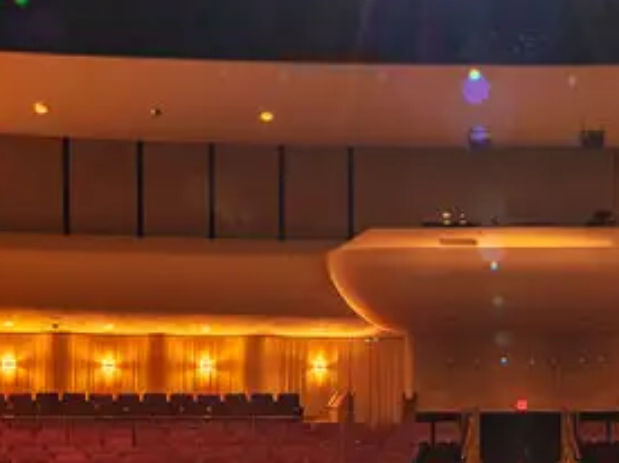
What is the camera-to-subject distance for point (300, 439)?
1168 inches

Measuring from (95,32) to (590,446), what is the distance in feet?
27.8

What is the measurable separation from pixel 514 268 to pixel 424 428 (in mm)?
5345

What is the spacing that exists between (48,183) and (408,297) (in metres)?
6.94

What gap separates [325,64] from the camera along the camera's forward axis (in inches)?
1198

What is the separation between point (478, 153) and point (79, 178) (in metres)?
6.06

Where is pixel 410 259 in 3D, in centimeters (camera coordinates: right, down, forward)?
(124, 34, 2780)

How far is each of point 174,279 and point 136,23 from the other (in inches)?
165

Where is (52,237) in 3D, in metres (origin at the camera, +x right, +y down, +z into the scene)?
(-3.57, 0.07, 32.21)

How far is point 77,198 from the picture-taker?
33972 millimetres

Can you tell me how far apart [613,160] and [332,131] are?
4.73m

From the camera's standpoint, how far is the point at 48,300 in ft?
105

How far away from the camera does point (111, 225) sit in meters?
34.1

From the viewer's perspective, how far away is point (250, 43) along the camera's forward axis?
99.6ft

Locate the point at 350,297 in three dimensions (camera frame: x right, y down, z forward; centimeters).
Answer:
(54, 87, 2986)

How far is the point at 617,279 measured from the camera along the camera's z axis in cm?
2831

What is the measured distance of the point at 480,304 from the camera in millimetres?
29613

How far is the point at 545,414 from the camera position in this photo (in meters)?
33.6

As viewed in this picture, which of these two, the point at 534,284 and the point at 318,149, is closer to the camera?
the point at 534,284
